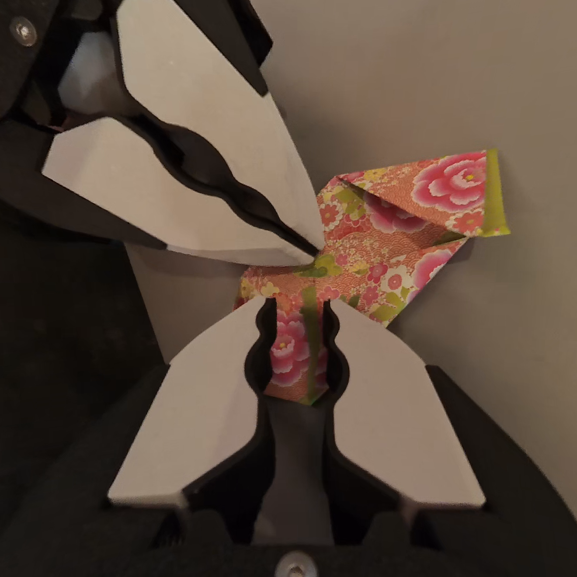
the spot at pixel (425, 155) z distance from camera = 137 mm
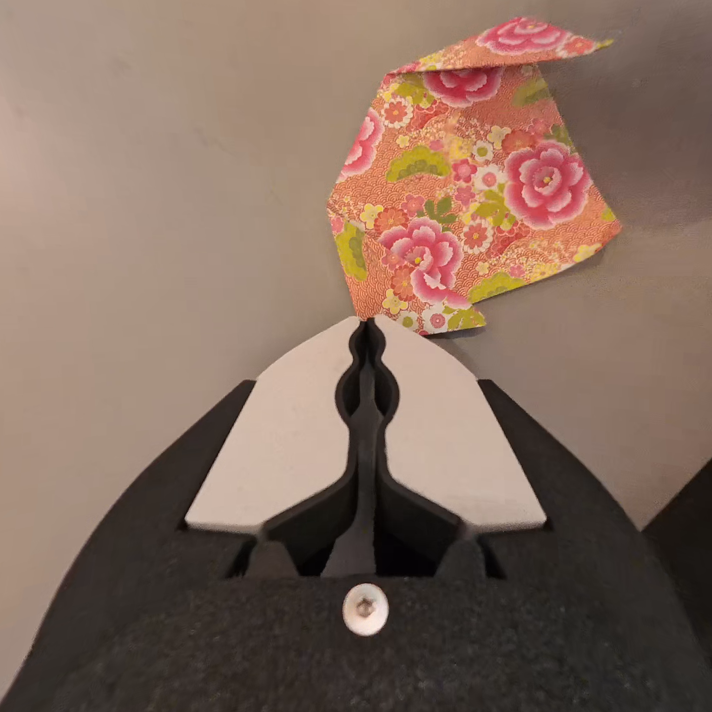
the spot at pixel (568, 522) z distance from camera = 62 mm
